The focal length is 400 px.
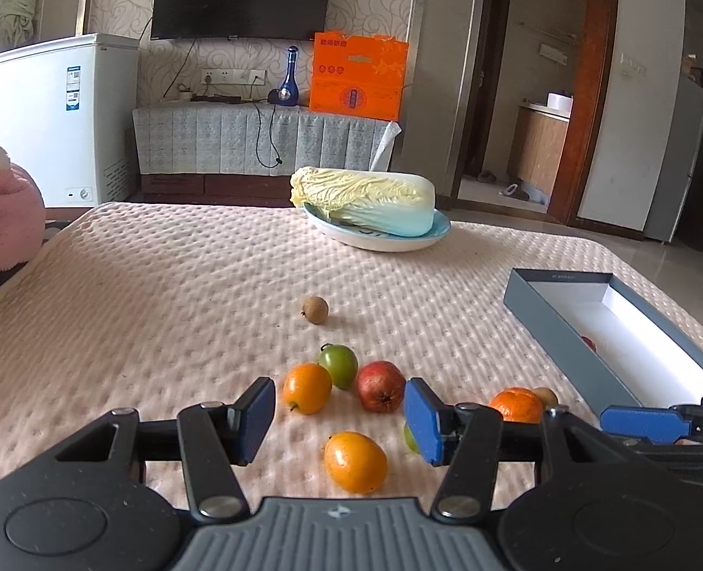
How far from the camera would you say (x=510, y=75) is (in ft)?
10.224

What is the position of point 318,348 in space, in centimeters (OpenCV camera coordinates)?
(-2.7, 5.0, 32.1)

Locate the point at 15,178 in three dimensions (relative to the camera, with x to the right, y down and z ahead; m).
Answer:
(-0.359, -0.117, 0.309)

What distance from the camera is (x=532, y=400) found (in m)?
0.246

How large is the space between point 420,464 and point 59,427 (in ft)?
0.765

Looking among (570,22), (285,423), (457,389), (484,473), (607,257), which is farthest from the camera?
(570,22)

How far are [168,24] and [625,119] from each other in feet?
9.719

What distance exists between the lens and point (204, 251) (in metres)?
0.442

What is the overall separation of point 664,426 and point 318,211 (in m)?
0.469

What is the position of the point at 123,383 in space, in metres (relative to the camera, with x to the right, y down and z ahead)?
(-0.161, 0.069, 0.247)

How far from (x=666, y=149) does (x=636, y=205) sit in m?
0.569

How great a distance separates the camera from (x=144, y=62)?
1.730 meters

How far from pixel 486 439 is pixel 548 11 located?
418.2cm

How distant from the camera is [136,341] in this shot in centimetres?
28.9

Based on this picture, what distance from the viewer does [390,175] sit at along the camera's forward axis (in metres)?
0.525

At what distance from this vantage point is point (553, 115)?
2.798 m

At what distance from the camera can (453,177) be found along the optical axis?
7.523 ft

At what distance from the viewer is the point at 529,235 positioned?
668mm

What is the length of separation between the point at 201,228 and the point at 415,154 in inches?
75.05

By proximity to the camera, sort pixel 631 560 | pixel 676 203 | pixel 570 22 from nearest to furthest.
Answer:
1. pixel 631 560
2. pixel 676 203
3. pixel 570 22

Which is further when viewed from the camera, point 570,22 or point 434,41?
point 570,22

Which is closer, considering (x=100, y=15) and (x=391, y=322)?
(x=391, y=322)

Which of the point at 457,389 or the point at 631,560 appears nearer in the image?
the point at 631,560
